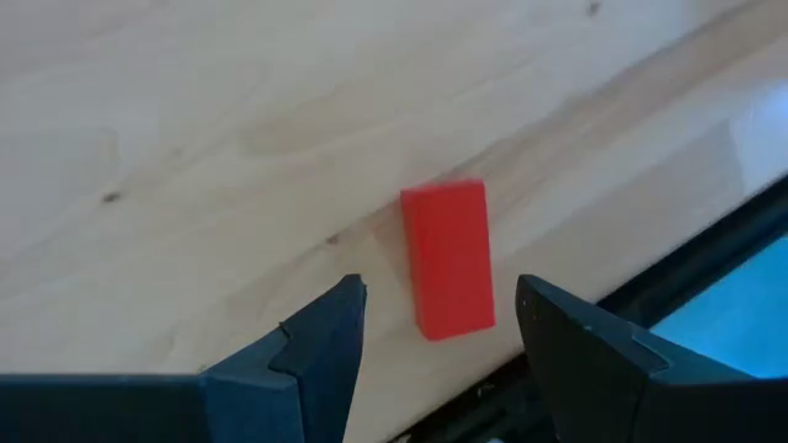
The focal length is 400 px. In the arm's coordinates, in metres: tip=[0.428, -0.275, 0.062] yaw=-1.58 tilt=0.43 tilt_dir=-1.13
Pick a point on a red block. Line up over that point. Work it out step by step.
Red block: pixel (448, 257)
Where the gripper would land: (368, 252)
Offset right in the image ≈ 0.027 m
Offset up in the image ≈ -0.001 m
Image right, in the arm's axes = (cos(yaw), sin(yaw)) = (cos(-1.58), sin(-1.58)) = (-0.009, -1.000)
Image up, in the arm's axes = (-sin(yaw), cos(yaw)) = (1.000, -0.009)
Move = offset right · image right + offset up · image up = 0.027 · (-0.009, -1.000) + (-0.001) · (1.000, -0.009) = (-0.001, -0.027) m
Target = tip + move = (0.428, -0.275) + (-0.001, -0.027) = (0.427, -0.302) m
Distance to move = √((-0.001)² + (-0.027)²) = 0.027 m
Lined up to begin with (within 0.02 m)? 0.027 ≥ 0.02, so no
